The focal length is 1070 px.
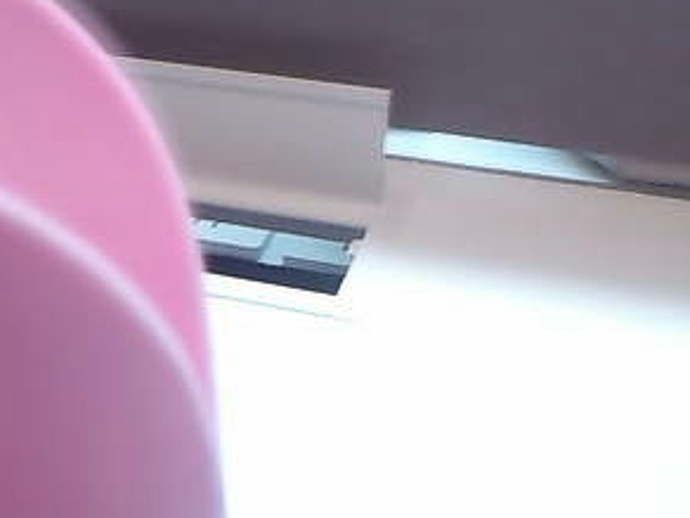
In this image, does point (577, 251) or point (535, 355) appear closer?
point (535, 355)

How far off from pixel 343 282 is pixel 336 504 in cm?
13.5

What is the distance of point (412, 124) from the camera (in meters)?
0.545

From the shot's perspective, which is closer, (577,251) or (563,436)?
(563,436)

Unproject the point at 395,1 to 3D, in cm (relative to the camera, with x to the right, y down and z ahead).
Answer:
(2.4, -12.3, 50.8)

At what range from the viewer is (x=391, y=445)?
0.369 m

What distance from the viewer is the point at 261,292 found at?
449mm

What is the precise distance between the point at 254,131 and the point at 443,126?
9.5 centimetres

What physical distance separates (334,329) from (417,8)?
0.172 m

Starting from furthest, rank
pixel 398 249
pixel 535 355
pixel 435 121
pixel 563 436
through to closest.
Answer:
1. pixel 435 121
2. pixel 398 249
3. pixel 535 355
4. pixel 563 436

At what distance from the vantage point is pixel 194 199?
0.524 meters

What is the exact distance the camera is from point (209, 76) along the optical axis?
1.713 feet

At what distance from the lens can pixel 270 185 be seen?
1.766ft

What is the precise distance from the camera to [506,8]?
1.642 feet

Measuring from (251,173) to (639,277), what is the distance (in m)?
0.191

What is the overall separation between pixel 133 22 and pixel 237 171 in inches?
3.73

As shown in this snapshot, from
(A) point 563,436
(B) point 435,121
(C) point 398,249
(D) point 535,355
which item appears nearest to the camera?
(A) point 563,436

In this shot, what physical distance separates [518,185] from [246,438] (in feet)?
0.788

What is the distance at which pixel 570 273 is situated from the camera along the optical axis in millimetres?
477

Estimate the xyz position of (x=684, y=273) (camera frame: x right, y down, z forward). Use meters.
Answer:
(0.146, 0.005, 0.482)

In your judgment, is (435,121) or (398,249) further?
(435,121)

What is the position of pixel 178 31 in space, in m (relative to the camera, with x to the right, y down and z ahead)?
(-0.085, -0.116, 0.539)

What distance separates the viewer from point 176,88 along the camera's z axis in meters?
0.528
